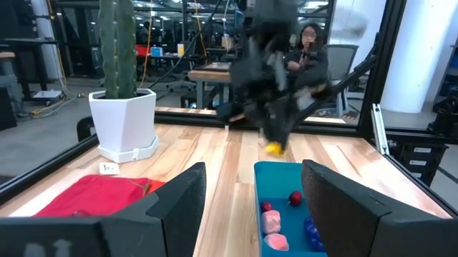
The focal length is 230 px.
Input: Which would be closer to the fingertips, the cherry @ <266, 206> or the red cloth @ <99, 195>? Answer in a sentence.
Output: Measured against the cherry @ <266, 206> and the red cloth @ <99, 195>, the gripper tips sit closer to the cherry.
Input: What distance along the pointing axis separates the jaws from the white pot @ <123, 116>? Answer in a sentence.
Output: Depth-wise, along the approach, the white pot lies in front of the fingers by 0.353 meters.
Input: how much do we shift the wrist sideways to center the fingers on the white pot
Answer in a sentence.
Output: The left/right gap between the gripper fingers and the white pot measures 0.231 meters left.
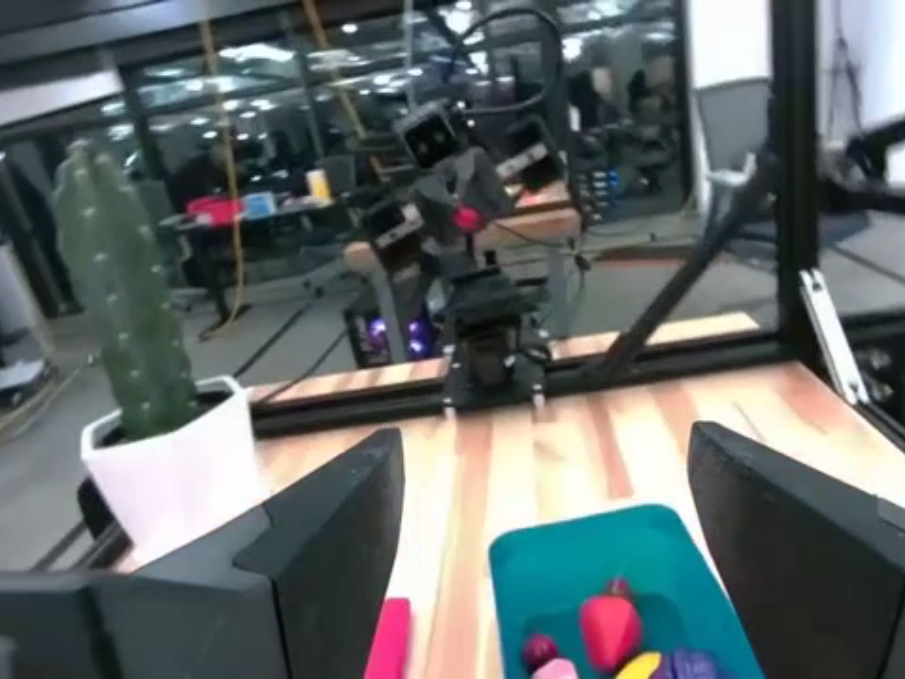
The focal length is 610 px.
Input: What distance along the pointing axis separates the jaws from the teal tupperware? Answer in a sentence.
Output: Depth-wise, along the approach, the teal tupperware lies in front of the fingers by 0.245 meters.
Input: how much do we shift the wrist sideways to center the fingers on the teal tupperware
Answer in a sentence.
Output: The left/right gap between the gripper fingers and the teal tupperware measures 0.034 meters right.
